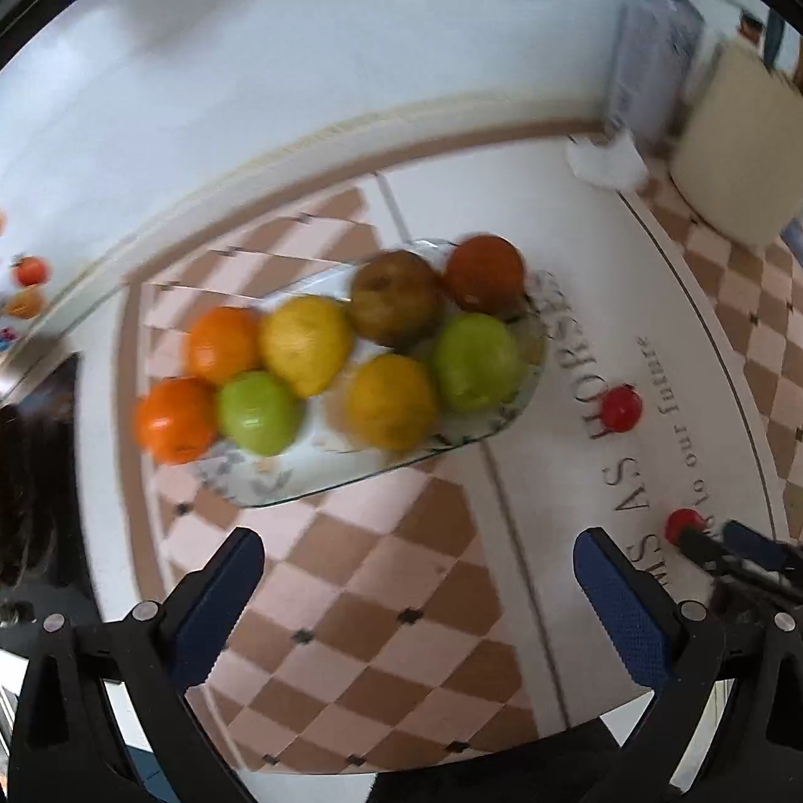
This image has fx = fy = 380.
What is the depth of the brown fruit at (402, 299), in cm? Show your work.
Actual size: about 5.8 cm
Endpoints: (350, 299), (443, 299)
Size in pixels = 443 - 350 = 93 px
Distance from the camera = focal length * actual size / size in pixels = 380 * 5.8 / 93 = 23.7 cm
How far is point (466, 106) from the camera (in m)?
0.30
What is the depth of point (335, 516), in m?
0.26
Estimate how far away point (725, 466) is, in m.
0.23
